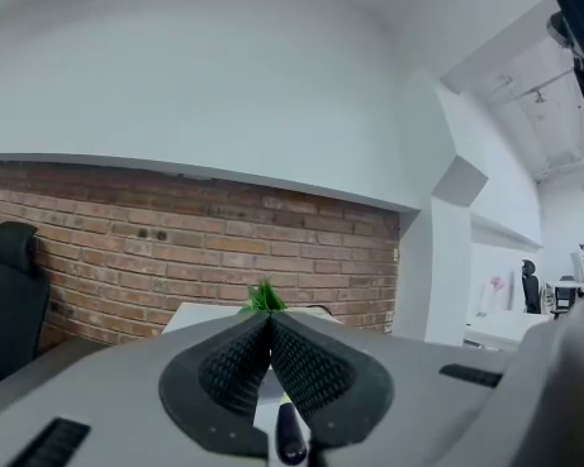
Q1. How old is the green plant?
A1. The photo can't tell me that.

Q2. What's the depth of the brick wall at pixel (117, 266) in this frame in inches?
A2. 19.8 inches

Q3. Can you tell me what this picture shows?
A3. A wide-angle view past a dark gripper over a grey surface, with a green plant, a brick wall, white walls and black chairs beyond.

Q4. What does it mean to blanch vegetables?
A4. Boil them briefly, then chill in ice water.

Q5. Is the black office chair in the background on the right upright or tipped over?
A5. It's upright.

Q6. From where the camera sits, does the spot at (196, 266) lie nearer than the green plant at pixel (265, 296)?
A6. no

